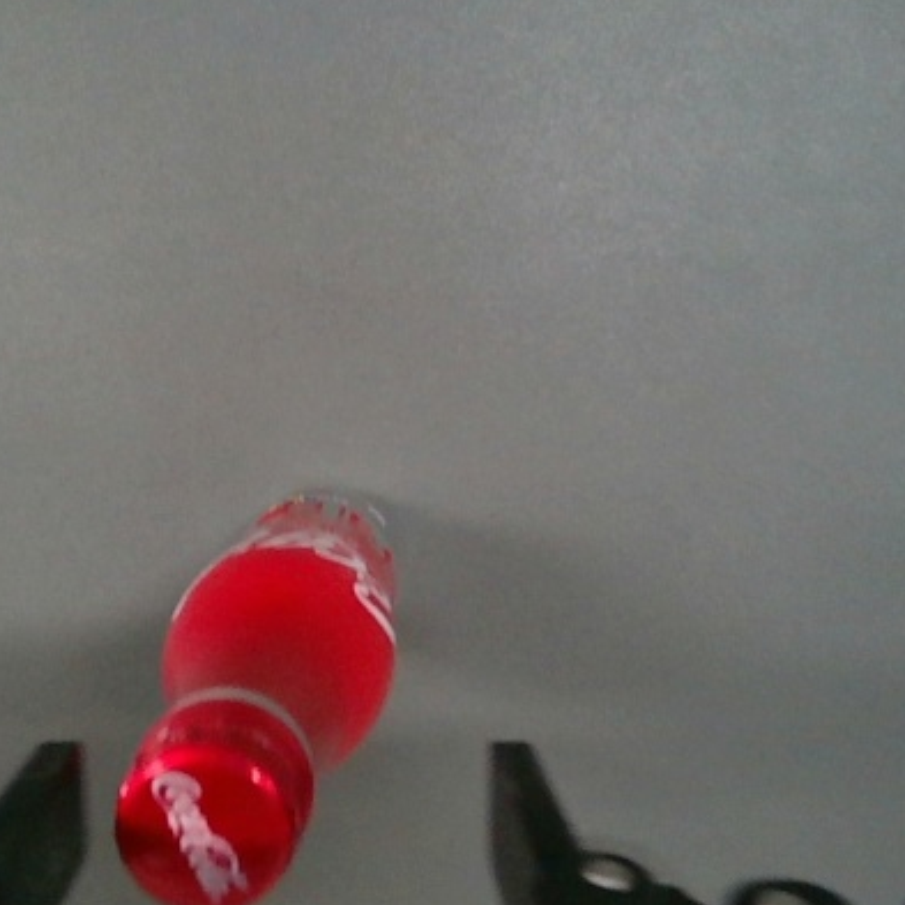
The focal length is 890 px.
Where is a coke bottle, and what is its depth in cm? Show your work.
Location: (282, 641)
Edges: (163, 673), (363, 735)
Size in pixels = √((363 − 163)² + (735 − 673)²) = 209 px
Actual size ≈ 4.1 cm
Distance from the camera = focal length × actual size / size in pixels = 890 × 4.1 / 209 = 17.5 cm
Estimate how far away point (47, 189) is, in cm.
29.5
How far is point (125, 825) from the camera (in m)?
0.125
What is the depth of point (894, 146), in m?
0.279
